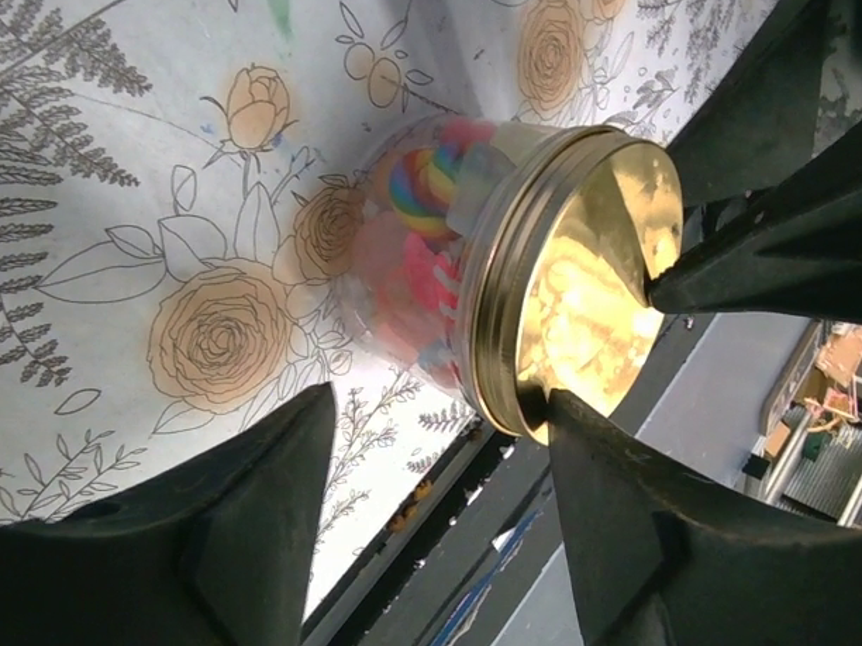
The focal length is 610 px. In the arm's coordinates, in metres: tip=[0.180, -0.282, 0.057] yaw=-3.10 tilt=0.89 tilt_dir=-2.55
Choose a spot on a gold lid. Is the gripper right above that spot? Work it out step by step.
Gold lid: pixel (566, 323)
Going straight down, the gripper lands at: (439, 402)
Offset right in the picture ~ 0.025 m
Offset up in the picture ~ 0.019 m
Picture right, in the arm's axes = (cos(yaw), sin(yaw)) = (cos(-3.10), sin(-3.10)) = (-0.999, -0.042)
Picture up, in the arm's axes = (-sin(yaw), cos(yaw)) = (0.042, -0.999)
Move = offset right * picture right + offset up * picture up = 0.025 * (-0.999, -0.042) + 0.019 * (0.042, -0.999) = (-0.024, -0.020) m
New position = tip + move = (0.180, -0.282) + (-0.024, -0.020) = (0.156, -0.302) m
Distance to move = sqrt((-0.024)**2 + (-0.020)**2) = 0.031 m
Lined up (within 0.02 m)? 0.031 >= 0.02, so no
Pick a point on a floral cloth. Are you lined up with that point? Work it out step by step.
Floral cloth: pixel (114, 133)
Going straight down, the gripper lands at: (439, 402)
Offset right in the picture ~ -0.044 m
Offset up in the picture ~ 0.064 m
Picture right, in the arm's axes = (cos(yaw), sin(yaw)) = (cos(-3.10), sin(-3.10)) = (-0.999, -0.042)
Picture up, in the arm's axes = (-sin(yaw), cos(yaw)) = (0.042, -0.999)
Move = offset right * picture right + offset up * picture up = -0.044 * (-0.999, -0.042) + 0.064 * (0.042, -0.999) = (0.047, -0.062) m
New position = tip + move = (0.180, -0.282) + (0.047, -0.062) = (0.227, -0.344) m
Distance to move = sqrt(0.047**2 + (-0.062)**2) = 0.078 m
Lined up (within 0.02 m)? 0.078 >= 0.02, so no
